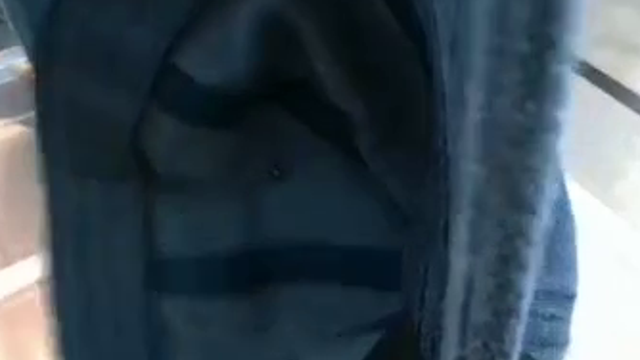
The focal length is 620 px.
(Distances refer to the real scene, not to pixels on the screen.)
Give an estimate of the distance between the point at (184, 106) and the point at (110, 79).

The actual distance between the point at (184, 106) and the point at (110, 79) is close to 17 mm.

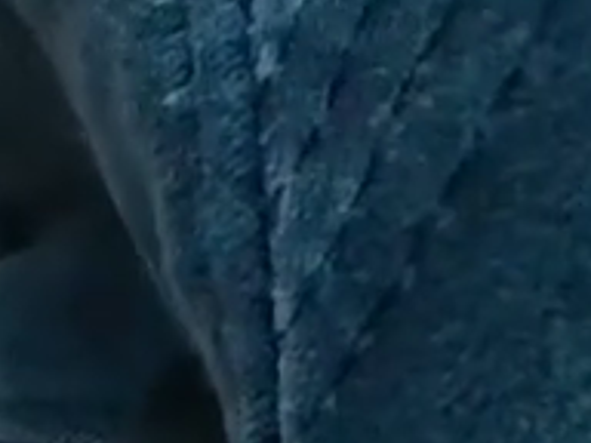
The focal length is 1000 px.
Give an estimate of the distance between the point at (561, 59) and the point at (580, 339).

The actual distance between the point at (561, 59) and the point at (580, 339) is close to 18 mm.

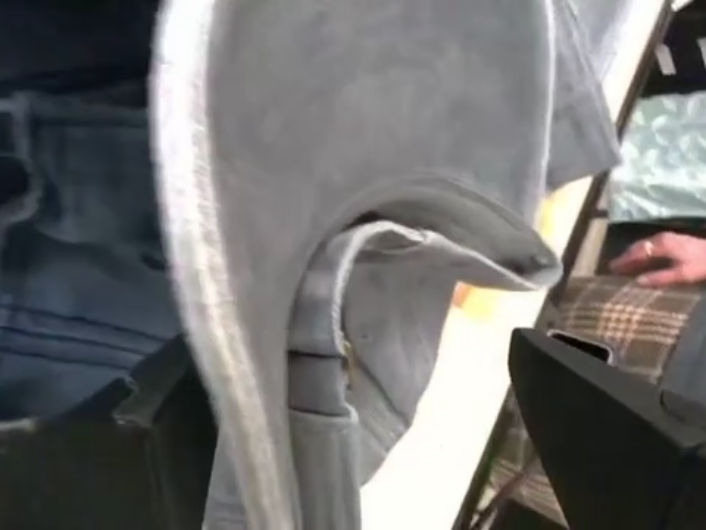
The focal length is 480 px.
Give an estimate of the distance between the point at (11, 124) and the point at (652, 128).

The actual distance between the point at (11, 124) and the point at (652, 128) is close to 2640 mm.

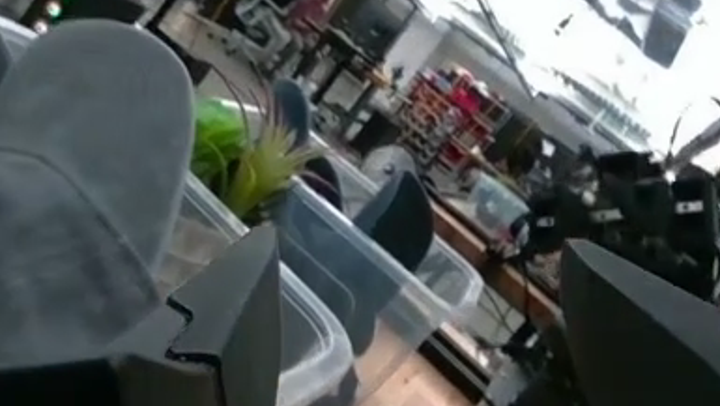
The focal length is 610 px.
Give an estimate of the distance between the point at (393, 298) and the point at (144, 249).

The actual distance between the point at (393, 298) and the point at (144, 249) is close to 235 mm.

